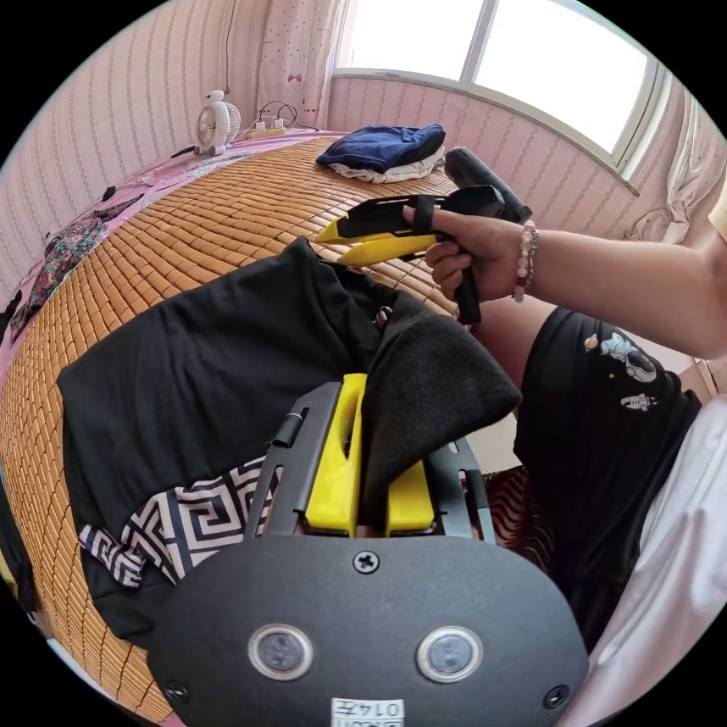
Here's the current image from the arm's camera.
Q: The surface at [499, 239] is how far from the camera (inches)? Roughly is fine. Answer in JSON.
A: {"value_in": 7}
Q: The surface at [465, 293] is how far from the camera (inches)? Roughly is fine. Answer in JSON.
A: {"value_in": 8}
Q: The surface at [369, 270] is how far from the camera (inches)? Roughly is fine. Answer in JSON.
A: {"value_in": 12}
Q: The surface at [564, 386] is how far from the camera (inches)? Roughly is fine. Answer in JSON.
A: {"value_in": 7}
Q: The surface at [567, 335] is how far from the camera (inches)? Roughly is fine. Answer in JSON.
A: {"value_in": 8}
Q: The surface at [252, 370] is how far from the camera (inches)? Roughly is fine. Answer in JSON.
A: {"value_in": 8}
